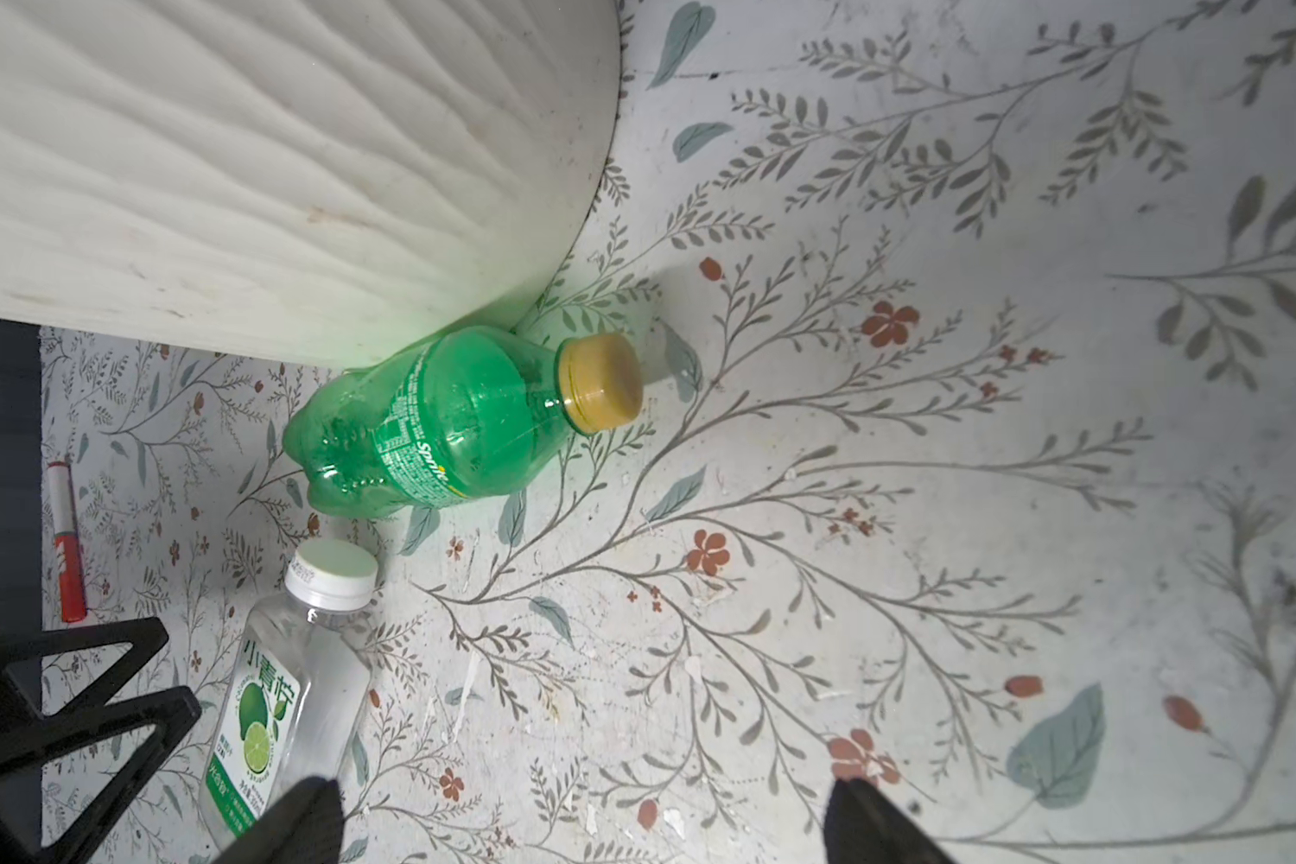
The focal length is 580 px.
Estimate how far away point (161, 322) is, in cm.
18.1
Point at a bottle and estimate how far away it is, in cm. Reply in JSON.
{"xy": [438, 428], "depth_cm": 20.2}
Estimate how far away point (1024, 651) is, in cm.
15.8
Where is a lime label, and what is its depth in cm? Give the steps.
Pixel: (260, 712)
Edges: (228, 825), (274, 658)
Span in pixels = sqrt((274 - 228)**2 + (825 - 658)**2) = 173 px
True span ~ 9.0 cm
Depth = focal length * true span / span in pixels = 580 * 9.0 / 173 = 30.2 cm
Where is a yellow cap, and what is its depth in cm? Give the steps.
Pixel: (600, 377)
Edges: (561, 390), (640, 375)
Span in pixels = sqrt((640 - 561)**2 + (390 - 375)**2) = 80 px
True span ~ 2.8 cm
Depth = focal length * true span / span in pixels = 580 * 2.8 / 80 = 20.3 cm
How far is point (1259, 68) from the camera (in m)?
0.139
